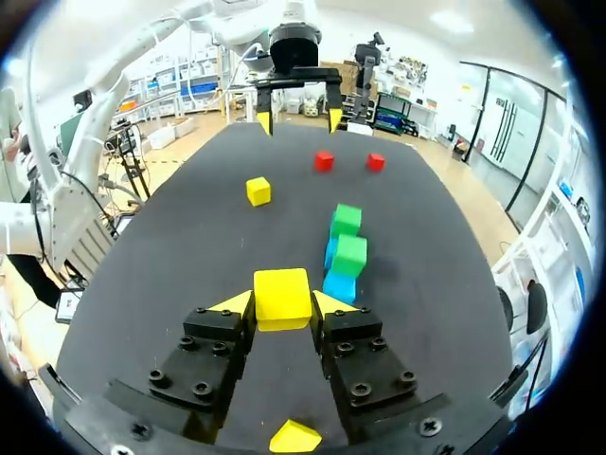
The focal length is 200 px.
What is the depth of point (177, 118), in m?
2.794
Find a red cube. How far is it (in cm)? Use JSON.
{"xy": [325, 160], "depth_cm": 39.1}
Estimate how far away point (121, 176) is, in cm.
181.7
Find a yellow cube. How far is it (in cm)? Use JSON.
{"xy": [258, 187], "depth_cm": 30.3}
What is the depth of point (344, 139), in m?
0.565
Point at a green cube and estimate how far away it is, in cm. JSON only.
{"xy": [347, 261], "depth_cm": 18.2}
